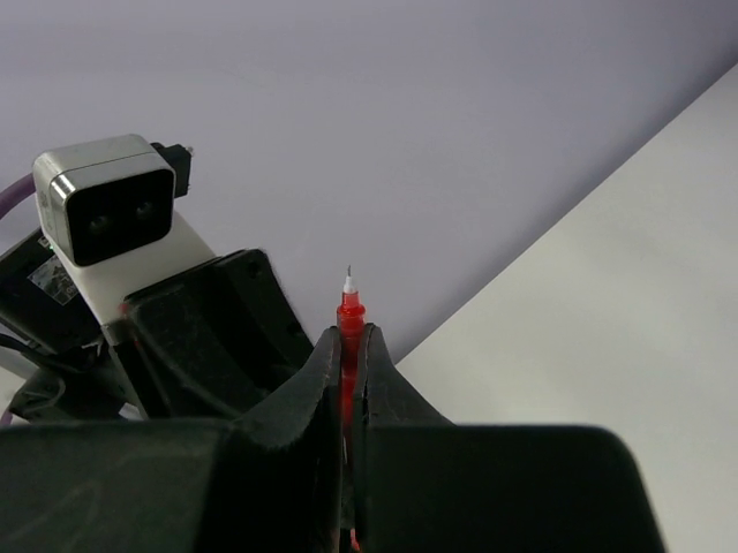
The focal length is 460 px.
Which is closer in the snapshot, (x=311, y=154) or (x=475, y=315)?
(x=311, y=154)

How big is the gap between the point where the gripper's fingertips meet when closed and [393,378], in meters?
0.049

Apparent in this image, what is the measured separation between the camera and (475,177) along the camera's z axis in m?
0.588

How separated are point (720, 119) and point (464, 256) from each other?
328 millimetres

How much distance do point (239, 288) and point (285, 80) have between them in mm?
408

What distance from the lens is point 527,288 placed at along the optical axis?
1.850ft

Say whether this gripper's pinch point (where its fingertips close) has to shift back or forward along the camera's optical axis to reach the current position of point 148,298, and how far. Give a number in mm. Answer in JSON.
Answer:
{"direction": "forward", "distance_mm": 22}

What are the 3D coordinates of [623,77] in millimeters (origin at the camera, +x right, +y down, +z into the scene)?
(307, -247, 550)

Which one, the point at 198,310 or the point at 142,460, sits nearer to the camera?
the point at 142,460

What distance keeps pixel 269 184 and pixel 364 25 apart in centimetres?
21.4

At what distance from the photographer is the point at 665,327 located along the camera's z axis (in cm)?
39.3

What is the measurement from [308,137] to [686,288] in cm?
42.6

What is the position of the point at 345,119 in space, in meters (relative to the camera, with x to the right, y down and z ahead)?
(-0.031, -0.192, 0.544)

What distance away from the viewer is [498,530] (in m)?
0.030

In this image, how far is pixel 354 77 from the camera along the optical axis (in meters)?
0.525

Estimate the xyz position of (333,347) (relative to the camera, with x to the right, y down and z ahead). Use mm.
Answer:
(-10, 18, 124)

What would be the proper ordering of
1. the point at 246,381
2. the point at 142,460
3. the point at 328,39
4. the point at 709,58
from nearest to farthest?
the point at 142,460, the point at 246,381, the point at 328,39, the point at 709,58

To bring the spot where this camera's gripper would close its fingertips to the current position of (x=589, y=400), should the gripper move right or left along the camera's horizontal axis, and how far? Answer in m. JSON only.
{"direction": "right", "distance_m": 0.200}

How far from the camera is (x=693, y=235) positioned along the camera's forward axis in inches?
17.05

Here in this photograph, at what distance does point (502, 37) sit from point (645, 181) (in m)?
0.237

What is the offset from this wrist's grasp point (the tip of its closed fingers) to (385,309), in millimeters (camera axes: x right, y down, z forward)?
(26, 23, 513)

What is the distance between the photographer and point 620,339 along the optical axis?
0.420 metres

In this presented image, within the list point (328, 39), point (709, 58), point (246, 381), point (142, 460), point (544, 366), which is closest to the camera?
point (142, 460)

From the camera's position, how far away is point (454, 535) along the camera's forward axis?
3.0 centimetres

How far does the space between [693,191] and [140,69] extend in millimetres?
606

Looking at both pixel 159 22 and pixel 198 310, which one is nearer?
pixel 198 310

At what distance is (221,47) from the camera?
1.634 feet
